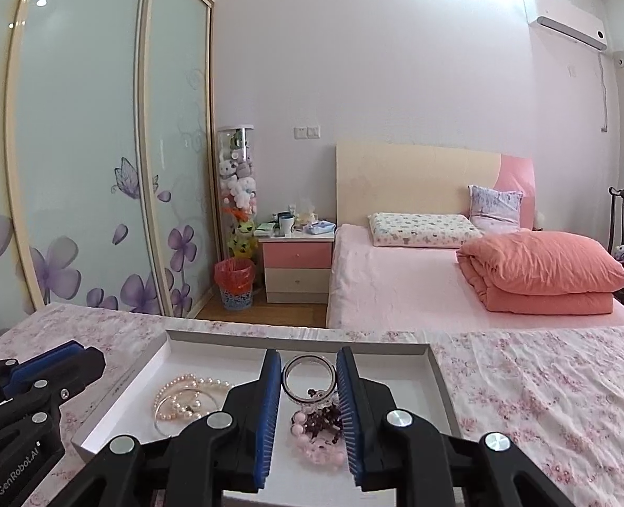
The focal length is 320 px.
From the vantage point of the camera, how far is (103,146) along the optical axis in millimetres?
1113

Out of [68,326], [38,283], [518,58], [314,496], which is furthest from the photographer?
[518,58]

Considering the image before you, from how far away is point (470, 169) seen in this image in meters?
2.008

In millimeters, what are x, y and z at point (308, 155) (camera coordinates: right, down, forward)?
(-26, -677, 2171)

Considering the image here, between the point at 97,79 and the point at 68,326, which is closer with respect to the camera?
the point at 68,326

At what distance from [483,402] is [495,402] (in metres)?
0.014

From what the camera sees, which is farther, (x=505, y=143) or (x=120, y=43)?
(x=505, y=143)

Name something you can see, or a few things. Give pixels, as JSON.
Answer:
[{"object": "silver ring-shaped bangle", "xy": [305, 377]}]

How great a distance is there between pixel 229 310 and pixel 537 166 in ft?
8.153

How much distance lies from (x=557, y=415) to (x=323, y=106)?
2.176m

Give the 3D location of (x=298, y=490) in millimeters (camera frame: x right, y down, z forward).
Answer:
(-10, 182, 201)

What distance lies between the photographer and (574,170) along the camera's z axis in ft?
6.336

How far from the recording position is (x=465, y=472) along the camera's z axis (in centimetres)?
5.8

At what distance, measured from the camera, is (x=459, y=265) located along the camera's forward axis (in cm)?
148.3

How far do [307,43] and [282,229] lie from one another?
133.8cm

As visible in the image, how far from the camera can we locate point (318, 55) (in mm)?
1954

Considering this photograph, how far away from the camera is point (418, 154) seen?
2.036 metres

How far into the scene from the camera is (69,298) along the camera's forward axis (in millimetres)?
941
